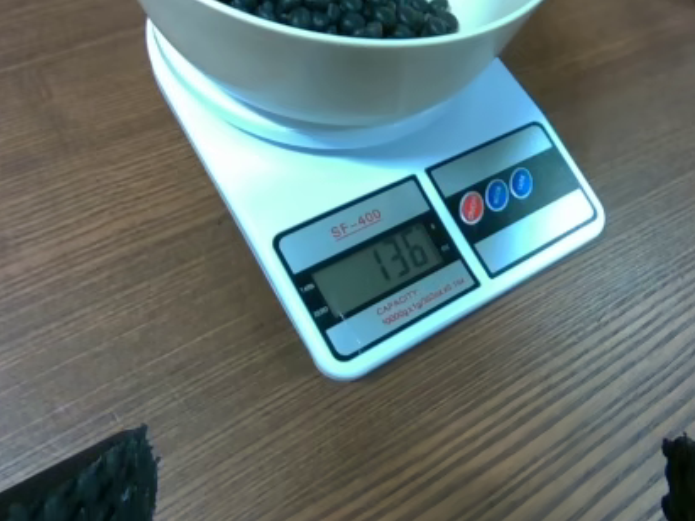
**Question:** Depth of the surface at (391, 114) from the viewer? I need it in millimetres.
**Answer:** 197 mm

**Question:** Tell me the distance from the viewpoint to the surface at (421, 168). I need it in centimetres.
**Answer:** 23.7 cm

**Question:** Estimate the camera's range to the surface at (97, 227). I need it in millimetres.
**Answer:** 237 mm

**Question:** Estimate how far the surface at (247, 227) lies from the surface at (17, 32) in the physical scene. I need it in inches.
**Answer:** 6.0 in

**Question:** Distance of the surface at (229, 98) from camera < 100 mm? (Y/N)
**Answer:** N

